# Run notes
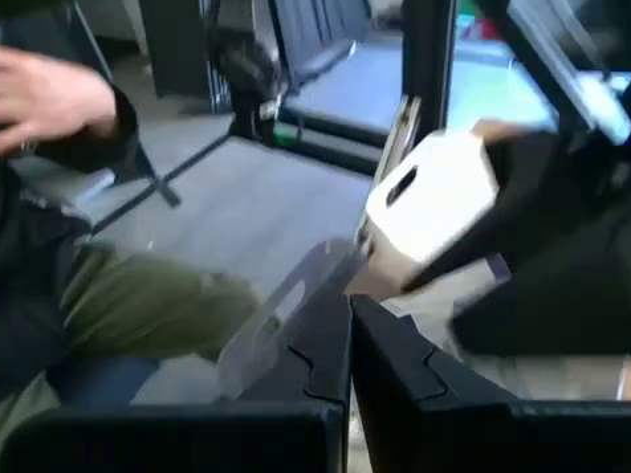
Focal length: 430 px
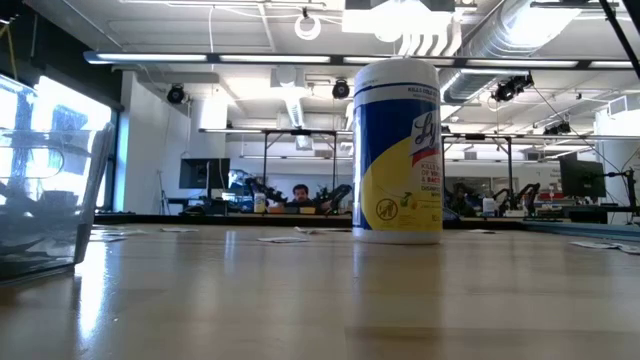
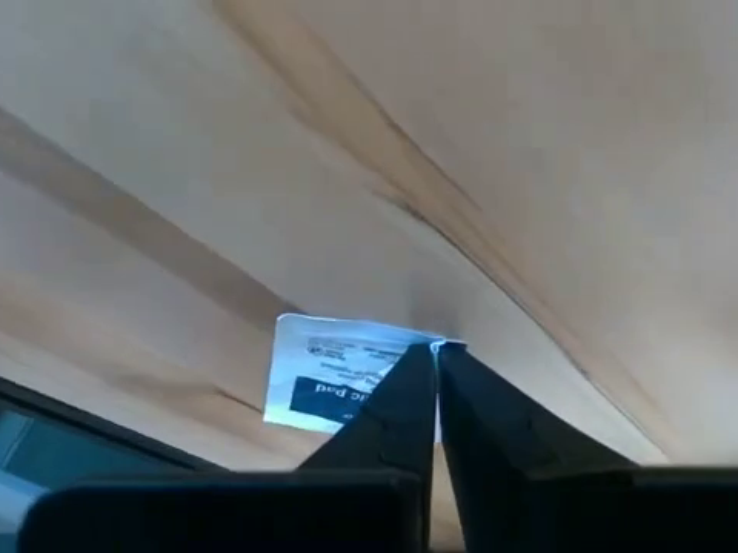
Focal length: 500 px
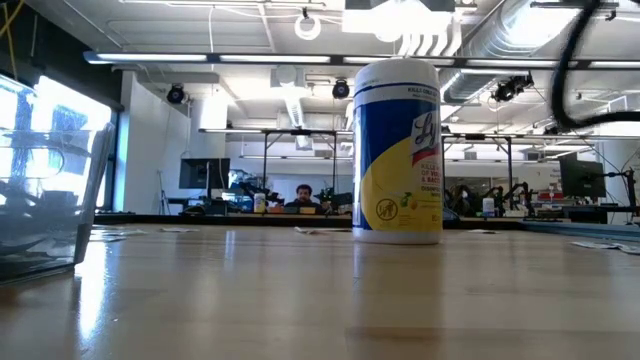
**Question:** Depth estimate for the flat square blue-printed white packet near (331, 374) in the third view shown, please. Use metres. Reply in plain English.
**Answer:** Measured from the camera, the flat square blue-printed white packet near (331, 374) in the third view shown is 0.11 m away.

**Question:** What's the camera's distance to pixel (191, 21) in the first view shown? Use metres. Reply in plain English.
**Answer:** Pixel (191, 21) in the first view shown appears at a camera distance of 2.37 m.

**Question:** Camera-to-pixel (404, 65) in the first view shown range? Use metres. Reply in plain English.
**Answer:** The z-distance from the camera to pixel (404, 65) in the first view shown is 0.38 m.

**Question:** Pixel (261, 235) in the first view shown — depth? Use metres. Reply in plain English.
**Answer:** The photo places pixel (261, 235) in the first view shown at a depth of 1.71 m.

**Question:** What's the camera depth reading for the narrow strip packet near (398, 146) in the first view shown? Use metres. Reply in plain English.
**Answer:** The distance between the lens and the narrow strip packet near (398, 146) in the first view shown is 0.40 m.

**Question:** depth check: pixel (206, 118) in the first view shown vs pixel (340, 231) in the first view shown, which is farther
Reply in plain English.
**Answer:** Between pixel (206, 118) in the first view shown and pixel (340, 231) in the first view shown, the more distant from the lens is pixel (206, 118) in the first view shown.

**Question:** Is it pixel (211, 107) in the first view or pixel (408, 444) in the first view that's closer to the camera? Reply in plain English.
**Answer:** From the camera's viewpoint, the closer of pixel (211, 107) in the first view and pixel (408, 444) in the first view is pixel (408, 444) in the first view.

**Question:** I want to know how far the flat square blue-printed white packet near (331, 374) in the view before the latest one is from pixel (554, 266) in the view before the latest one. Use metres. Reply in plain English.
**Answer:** The actual distance between the flat square blue-printed white packet near (331, 374) in the view before the latest one and pixel (554, 266) in the view before the latest one is close to 0.05 m.

